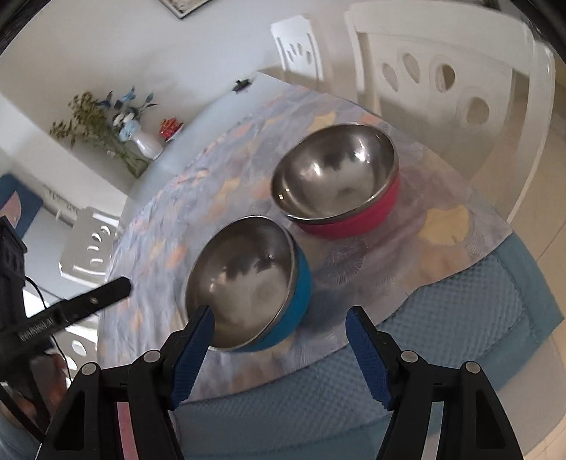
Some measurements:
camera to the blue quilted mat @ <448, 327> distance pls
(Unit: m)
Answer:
0.132 m
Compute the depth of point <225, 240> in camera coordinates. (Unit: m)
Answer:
0.226 m
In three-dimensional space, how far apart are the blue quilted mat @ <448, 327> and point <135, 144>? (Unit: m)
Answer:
1.160 m
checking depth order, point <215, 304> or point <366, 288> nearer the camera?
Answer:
point <366, 288>
